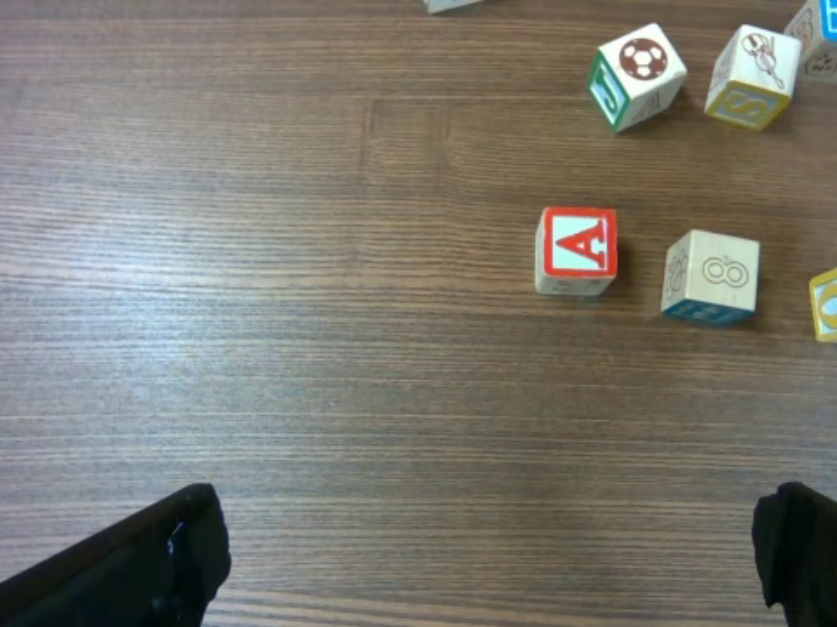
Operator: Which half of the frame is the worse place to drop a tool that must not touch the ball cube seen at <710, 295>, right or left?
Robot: right
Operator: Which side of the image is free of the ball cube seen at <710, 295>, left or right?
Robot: left
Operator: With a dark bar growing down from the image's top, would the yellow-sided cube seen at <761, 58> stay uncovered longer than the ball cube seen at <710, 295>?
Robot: no
